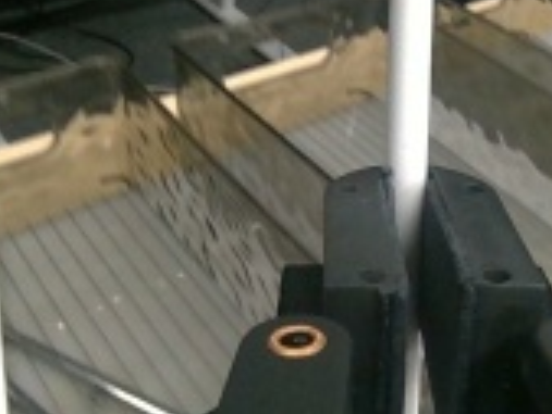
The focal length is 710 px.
The smoky bin at <57, 265> appears at a camera distance of 35.4 centimetres.
The spot at pixel <426, 210> lies at roughly 9.9 centimetres from the camera.
The estimated depth of the spot at pixel <292, 200> from the camera is 33.5 centimetres.
The camera sees the spot at pixel <449, 40> at a depth of 45.1 centimetres.
